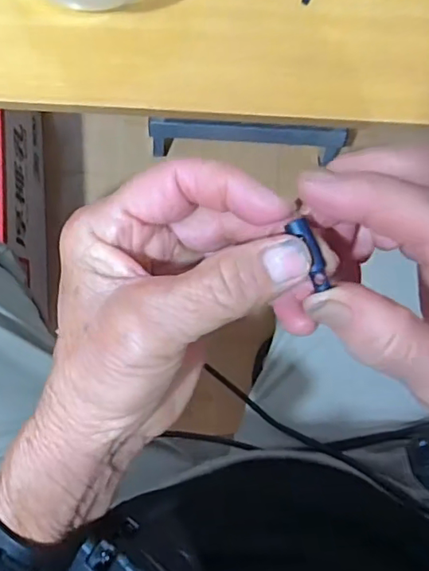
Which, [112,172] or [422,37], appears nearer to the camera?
[422,37]

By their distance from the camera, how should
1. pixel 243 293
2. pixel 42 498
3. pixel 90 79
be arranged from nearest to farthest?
pixel 243 293 → pixel 42 498 → pixel 90 79

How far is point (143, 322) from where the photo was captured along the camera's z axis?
6.69 inches

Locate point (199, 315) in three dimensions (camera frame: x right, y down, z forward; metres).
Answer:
(-0.005, 0.009, 0.171)

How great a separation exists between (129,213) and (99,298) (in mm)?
32

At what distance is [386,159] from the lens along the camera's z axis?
0.18 metres

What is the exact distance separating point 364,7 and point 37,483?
0.35 m

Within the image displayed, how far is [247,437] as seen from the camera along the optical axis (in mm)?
495

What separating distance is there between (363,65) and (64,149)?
0.60 m

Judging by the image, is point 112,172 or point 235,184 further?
point 112,172

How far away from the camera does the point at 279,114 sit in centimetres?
34.9

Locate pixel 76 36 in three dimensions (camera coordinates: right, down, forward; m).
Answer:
(-0.090, -0.164, 0.338)

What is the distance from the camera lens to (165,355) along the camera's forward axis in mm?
174

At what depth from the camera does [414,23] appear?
0.36 meters

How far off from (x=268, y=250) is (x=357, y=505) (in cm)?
22.2

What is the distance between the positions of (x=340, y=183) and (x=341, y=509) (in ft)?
0.76

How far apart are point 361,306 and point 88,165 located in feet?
2.43

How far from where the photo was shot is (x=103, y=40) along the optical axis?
339 mm

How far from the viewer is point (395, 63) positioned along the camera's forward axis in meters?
0.36

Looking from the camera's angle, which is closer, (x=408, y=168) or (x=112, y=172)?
(x=408, y=168)

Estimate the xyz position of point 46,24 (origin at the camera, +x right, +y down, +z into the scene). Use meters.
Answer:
(-0.110, -0.172, 0.337)

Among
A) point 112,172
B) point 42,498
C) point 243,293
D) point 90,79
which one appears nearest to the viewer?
point 243,293

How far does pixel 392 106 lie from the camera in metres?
0.36
